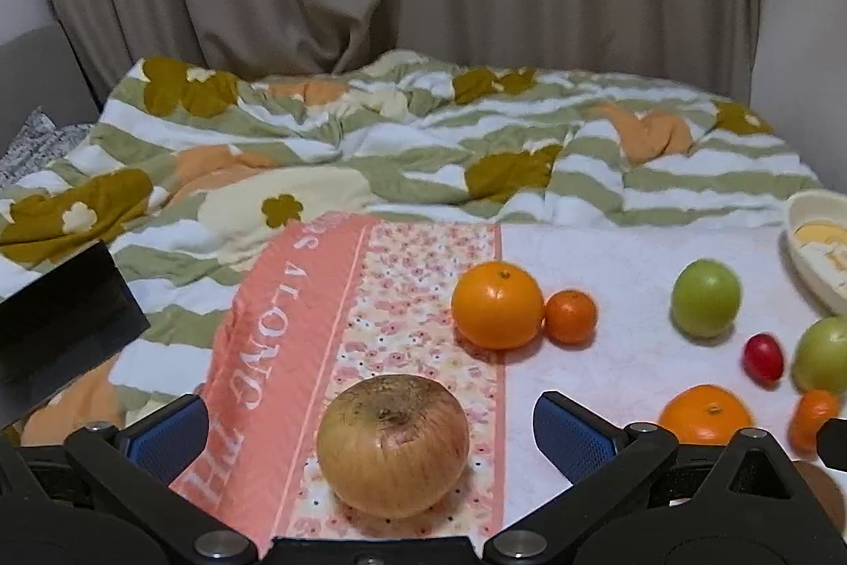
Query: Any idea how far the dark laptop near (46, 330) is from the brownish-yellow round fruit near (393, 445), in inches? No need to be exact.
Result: roughly 28 inches
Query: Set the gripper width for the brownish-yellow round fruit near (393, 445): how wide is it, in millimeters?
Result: roughly 70 millimeters
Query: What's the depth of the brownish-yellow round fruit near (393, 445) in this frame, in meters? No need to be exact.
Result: roughly 0.21 meters
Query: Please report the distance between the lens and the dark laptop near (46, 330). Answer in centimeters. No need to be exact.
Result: roughly 69 centimeters
